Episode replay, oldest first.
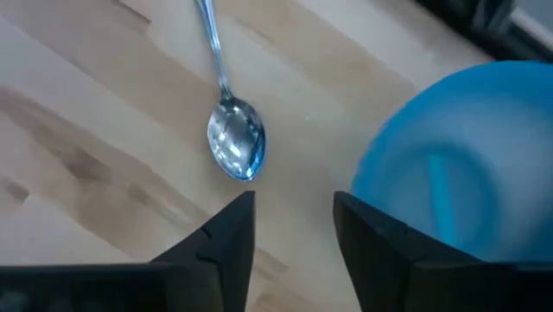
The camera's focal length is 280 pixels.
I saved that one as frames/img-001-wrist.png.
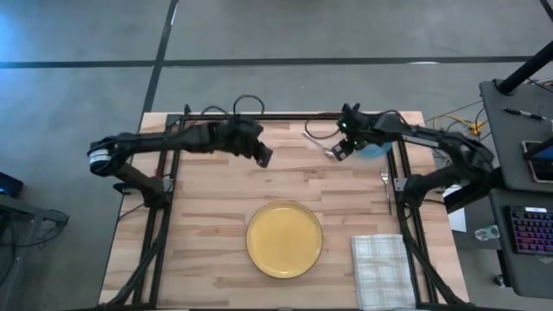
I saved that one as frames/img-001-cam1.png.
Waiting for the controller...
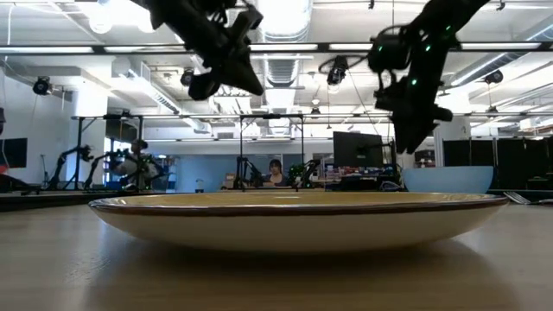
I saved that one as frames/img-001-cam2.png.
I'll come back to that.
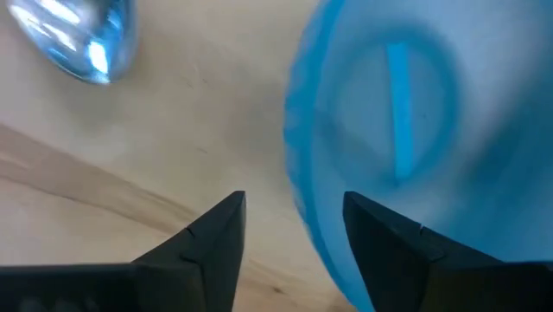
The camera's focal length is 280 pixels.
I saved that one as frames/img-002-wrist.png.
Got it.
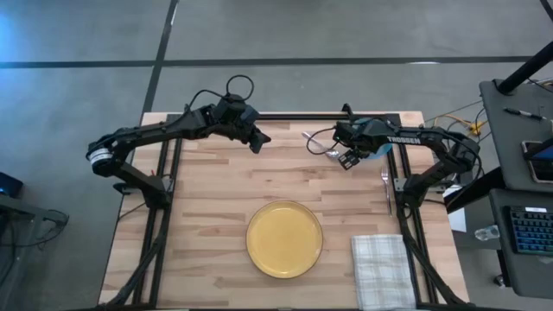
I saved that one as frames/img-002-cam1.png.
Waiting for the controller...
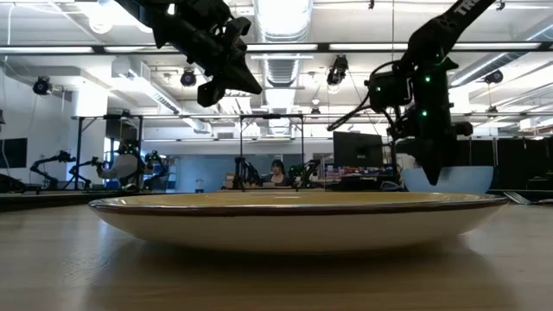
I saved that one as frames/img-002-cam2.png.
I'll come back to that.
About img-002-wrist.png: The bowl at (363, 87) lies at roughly 15.7 cm from the camera.
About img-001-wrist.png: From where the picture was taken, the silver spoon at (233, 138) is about 20.2 cm away.
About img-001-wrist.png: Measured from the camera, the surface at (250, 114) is 20.3 cm away.
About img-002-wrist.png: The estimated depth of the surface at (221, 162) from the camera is 14.5 cm.
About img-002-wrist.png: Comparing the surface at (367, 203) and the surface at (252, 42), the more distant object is the surface at (252, 42).
